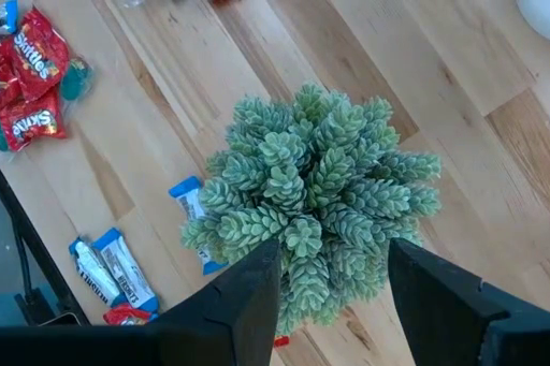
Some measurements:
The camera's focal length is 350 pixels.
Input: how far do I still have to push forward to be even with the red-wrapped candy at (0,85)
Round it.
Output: 11 inches
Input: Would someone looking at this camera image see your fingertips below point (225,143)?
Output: yes
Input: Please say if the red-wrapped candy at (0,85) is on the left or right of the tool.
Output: left
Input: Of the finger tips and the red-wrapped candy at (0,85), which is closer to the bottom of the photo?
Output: the finger tips
